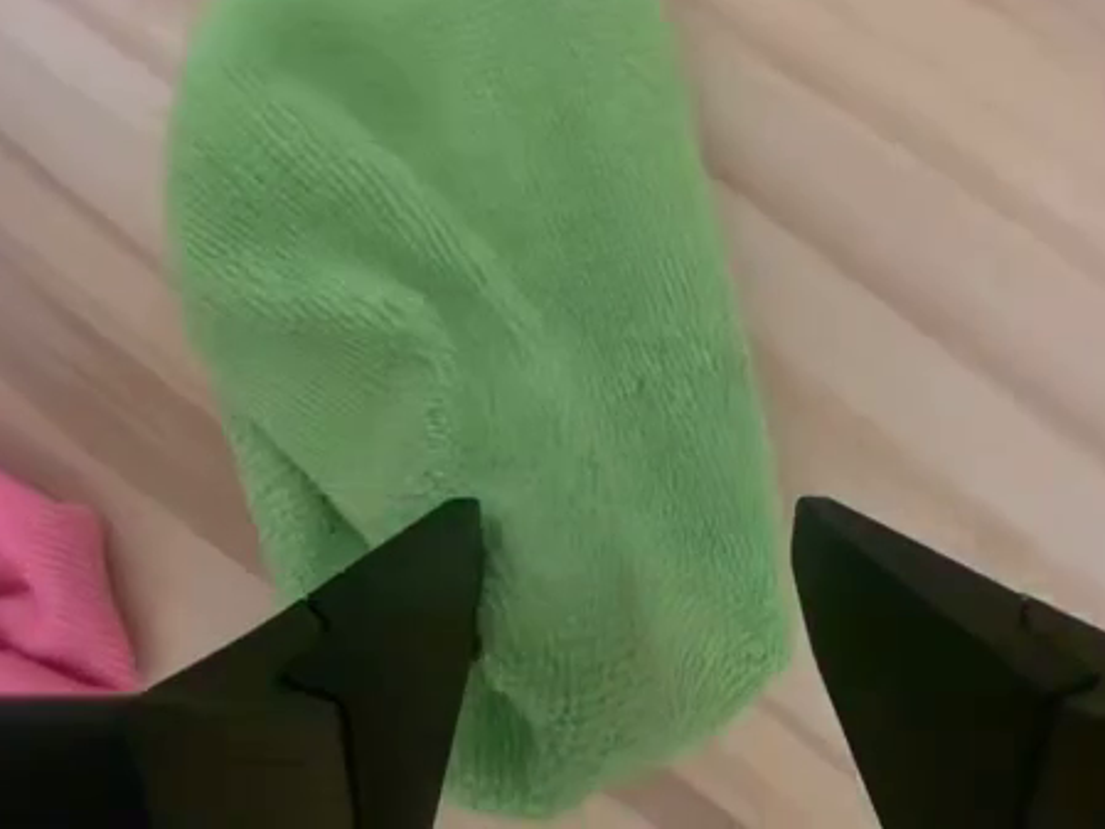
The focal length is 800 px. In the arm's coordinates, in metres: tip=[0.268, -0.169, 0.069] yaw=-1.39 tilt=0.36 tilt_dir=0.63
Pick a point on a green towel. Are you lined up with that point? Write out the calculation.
Green towel: pixel (486, 387)
Going straight down, the gripper lands at: (661, 487)
Error right in the picture ≈ -0.031 m
Error up in the picture ≈ 0.018 m
Picture right, in the arm's axes = (cos(yaw), sin(yaw)) = (cos(-1.39), sin(-1.39)) = (0.180, -0.984)
Picture up, in the arm's axes = (-sin(yaw), cos(yaw)) = (0.984, 0.180)
Move = error right · picture right + error up · picture up = -0.031 · (0.180, -0.984) + 0.018 · (0.984, 0.180) = (0.012, 0.034) m
Goal = tip + move = (0.268, -0.169) + (0.012, 0.034) = (0.280, -0.135) m
Distance to move = √(0.012² + 0.034²) = 0.036 m
Lined up (within 0.02 m)? 0.036 ≥ 0.02, so no
